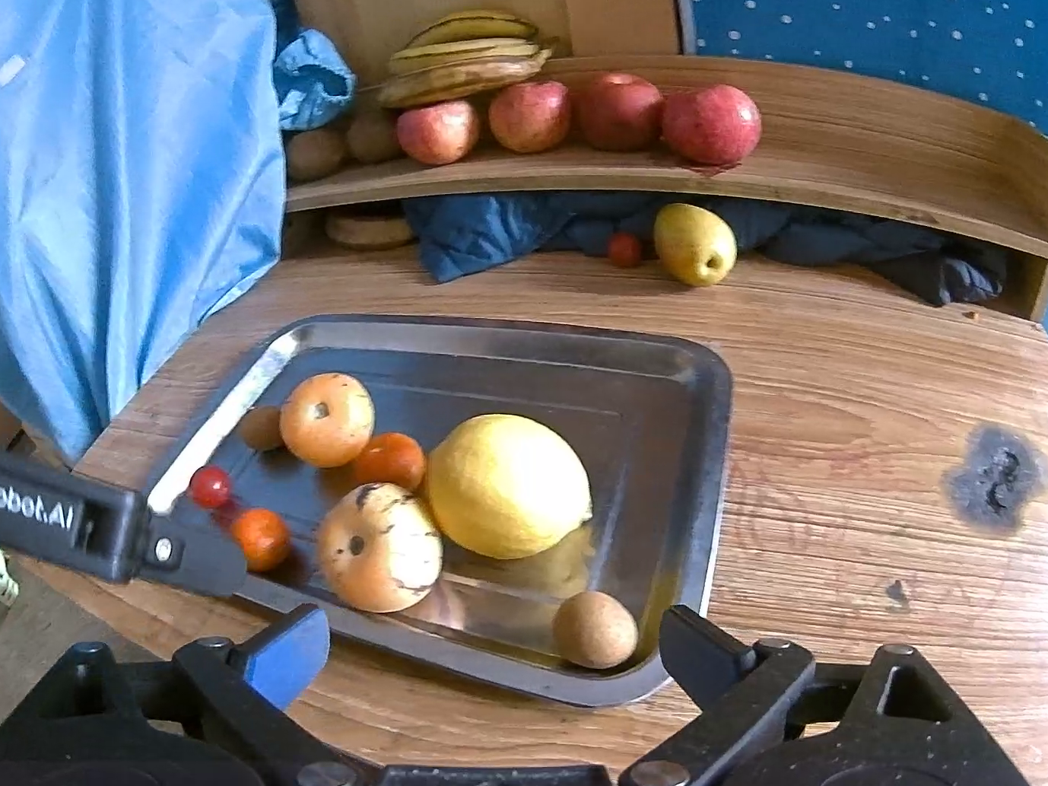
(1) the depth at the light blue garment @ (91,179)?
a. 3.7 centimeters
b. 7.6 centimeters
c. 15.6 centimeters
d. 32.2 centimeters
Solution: d
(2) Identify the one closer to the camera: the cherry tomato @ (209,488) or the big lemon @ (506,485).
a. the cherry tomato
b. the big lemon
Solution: b
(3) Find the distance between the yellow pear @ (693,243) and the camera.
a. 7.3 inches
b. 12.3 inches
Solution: b
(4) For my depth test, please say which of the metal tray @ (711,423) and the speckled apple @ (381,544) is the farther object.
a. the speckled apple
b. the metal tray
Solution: b
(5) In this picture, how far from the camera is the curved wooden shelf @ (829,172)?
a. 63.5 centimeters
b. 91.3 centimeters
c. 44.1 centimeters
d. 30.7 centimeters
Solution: d
